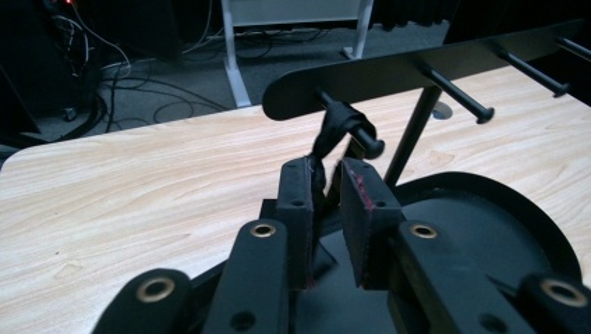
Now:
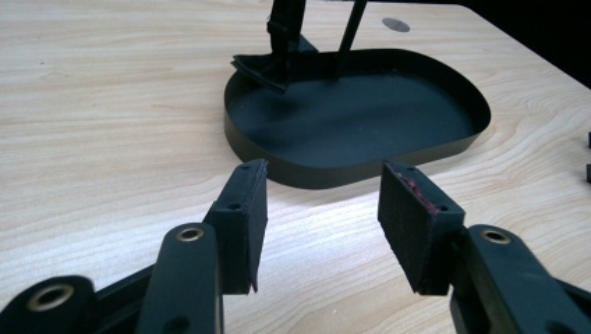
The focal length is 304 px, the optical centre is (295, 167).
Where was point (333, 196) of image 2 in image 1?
out of view
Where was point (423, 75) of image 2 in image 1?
[478, 194]
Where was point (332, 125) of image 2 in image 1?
[376, 302]
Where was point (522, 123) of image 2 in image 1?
out of view
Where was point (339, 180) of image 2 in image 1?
out of view
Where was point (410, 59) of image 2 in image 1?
[461, 179]
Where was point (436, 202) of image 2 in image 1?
on the gripper
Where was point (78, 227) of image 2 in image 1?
out of view
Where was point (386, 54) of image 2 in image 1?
[432, 179]
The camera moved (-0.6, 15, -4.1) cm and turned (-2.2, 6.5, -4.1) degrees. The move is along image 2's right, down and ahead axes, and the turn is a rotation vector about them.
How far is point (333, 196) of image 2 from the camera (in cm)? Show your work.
In image 1: out of view, so can't triangulate
Depth by eye ≈ 25.3 cm
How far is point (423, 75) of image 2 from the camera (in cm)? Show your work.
In image 1: (478, 194)
Lens distortion: small
Without the rotation = (478, 194) rotated by (2.2, -6.5, 4.1) degrees = (432, 192)
Parallax in y = 192 - 75 = 117 px
Pixels from centre = 192 - 167 = 25 px
Depth = (focal length × move down - pixels from centre × move ahead) / parallax = (304 × 15 - 25 × (-4.1)) / 117 = (4560 - (-102.5)) / 117 = 4662.5 / 117 = 39.9 cm
